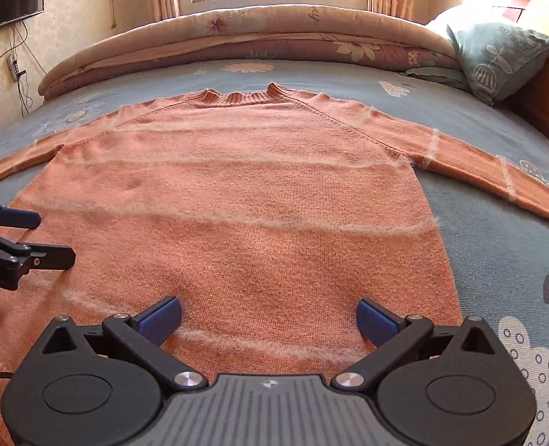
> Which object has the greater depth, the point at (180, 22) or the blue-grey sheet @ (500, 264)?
the point at (180, 22)
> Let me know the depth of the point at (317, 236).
18.5 centimeters
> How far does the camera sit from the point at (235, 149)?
28.2 centimeters
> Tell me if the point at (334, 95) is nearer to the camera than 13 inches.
no
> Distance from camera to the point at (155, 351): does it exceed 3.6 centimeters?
yes
